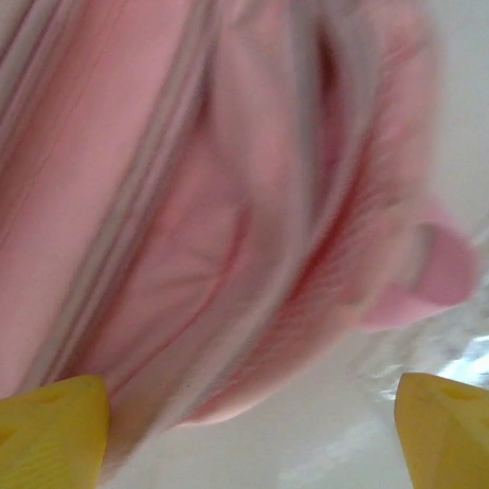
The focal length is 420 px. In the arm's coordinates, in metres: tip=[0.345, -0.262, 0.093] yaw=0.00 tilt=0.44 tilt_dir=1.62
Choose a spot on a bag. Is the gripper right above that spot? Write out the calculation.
Bag: pixel (175, 217)
Going straight down, the gripper lands at: (253, 372)
Error right in the picture ≈ -0.019 m
Error up in the picture ≈ 0.041 m
Picture right, in the arm's axes = (cos(yaw), sin(yaw)) = (cos(0.00), sin(0.00)) = (1.000, 0.000)
Picture up, in the arm's axes = (-sin(yaw), cos(yaw)) = (0.000, 1.000)
Move = error right · picture right + error up · picture up = -0.019 · (1.000, 0.000) + 0.041 · (0.000, 1.000) = (-0.019, 0.041) m
Target = tip + move = (0.345, -0.262) + (-0.019, 0.041) = (0.326, -0.221) m
Distance to move = √((-0.019)² + 0.041²) = 0.045 m
Lined up (within 0.02 m)? 0.045 ≥ 0.02, so no
